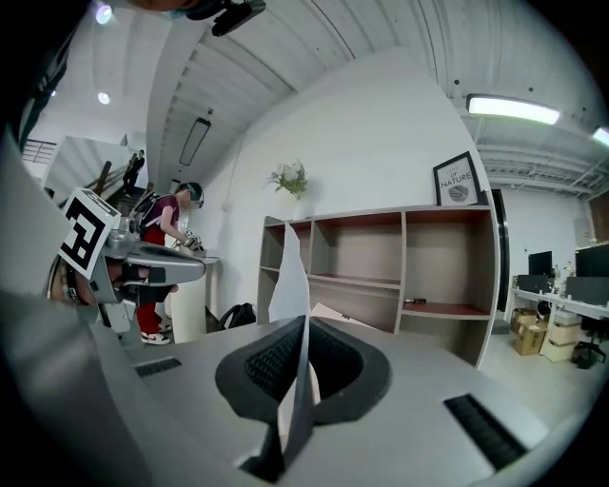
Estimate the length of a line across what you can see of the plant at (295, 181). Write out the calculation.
Actual span ~ 16.7 cm
Endpoints: (277, 169), (306, 188)
Span in the image = sqrt((306 - 277)**2 + (188 - 169)**2) = 35 px
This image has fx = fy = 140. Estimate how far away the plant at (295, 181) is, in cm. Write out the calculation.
Depth = focal length * actual span / span in the image = 140 * 16.7 / 35 = 66.8 cm
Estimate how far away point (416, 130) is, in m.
0.46
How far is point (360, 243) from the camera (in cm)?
57.4
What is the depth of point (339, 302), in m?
0.59
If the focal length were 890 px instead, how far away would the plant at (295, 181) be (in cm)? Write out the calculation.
Depth = focal length * actual span / span in the image = 890 * 16.7 / 35 = 424.7 cm
